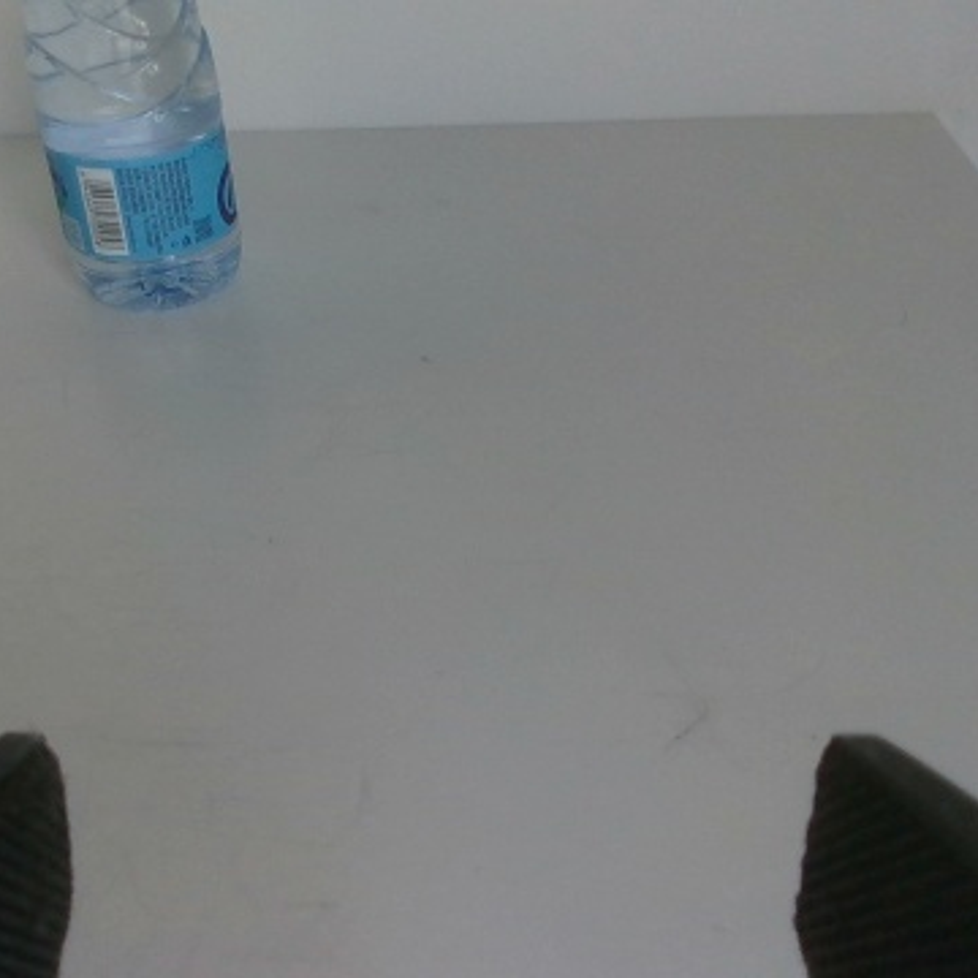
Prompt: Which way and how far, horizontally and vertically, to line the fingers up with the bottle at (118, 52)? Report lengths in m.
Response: left: 0.094 meters, then up: 0.065 meters

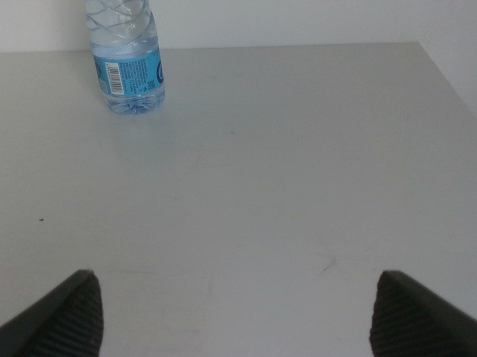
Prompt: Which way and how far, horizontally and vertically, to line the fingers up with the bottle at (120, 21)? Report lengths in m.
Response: left: 0.095 meters, then up: 0.063 meters

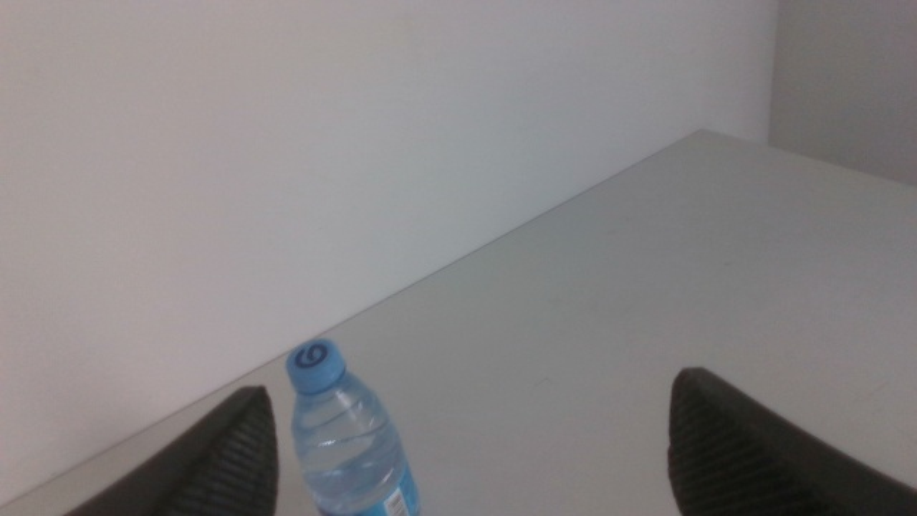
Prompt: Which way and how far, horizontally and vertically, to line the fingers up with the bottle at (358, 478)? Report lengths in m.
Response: left: 0.066 meters, then down: 0.200 meters

